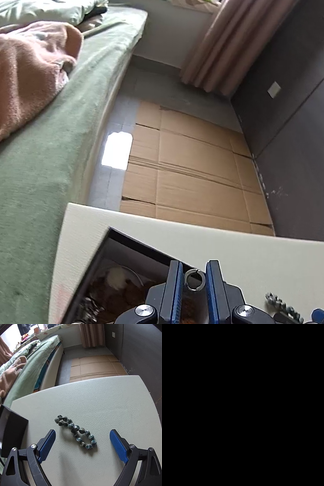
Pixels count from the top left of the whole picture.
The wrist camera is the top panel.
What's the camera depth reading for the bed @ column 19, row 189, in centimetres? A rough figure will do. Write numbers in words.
Twenty-one centimetres
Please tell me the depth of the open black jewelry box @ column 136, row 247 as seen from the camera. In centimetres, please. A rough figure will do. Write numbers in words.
Sixteen centimetres
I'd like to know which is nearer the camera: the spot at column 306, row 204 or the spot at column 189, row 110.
The spot at column 306, row 204
